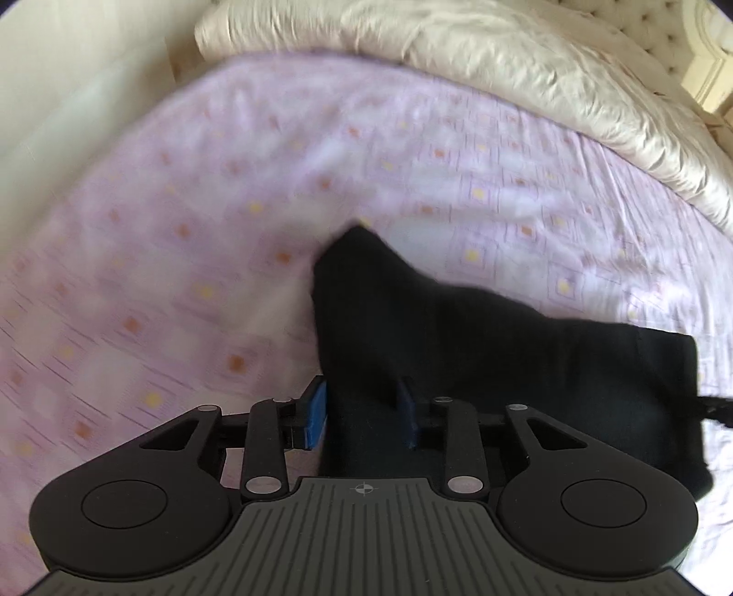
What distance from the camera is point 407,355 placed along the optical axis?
17.4cm

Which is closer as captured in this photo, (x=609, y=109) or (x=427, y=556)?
(x=427, y=556)

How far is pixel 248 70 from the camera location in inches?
16.07

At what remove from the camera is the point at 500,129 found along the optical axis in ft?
1.24

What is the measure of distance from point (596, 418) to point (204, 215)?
1.054ft

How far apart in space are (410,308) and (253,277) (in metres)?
0.11

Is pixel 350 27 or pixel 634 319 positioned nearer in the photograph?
pixel 634 319

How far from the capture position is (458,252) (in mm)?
257

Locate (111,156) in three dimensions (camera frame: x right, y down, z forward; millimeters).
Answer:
(-296, -176, 288)

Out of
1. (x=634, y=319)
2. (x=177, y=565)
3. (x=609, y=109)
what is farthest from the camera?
(x=609, y=109)

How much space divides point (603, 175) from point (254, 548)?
0.53 metres

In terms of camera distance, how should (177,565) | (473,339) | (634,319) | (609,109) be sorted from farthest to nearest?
(609,109)
(634,319)
(473,339)
(177,565)

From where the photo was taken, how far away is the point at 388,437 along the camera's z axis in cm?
15.5

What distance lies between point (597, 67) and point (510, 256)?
0.74 meters

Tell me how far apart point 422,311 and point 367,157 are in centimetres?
18.9

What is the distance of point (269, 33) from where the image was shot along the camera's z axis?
0.39 m

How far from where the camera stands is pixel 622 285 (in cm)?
26.5

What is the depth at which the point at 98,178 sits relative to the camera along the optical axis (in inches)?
10.48

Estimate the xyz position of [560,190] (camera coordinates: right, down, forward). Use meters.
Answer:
(0.222, -0.130, 0.324)

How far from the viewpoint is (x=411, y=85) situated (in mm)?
407

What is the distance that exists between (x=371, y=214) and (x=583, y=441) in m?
0.23

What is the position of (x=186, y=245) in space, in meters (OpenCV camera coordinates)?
(-0.137, -0.047, 0.235)
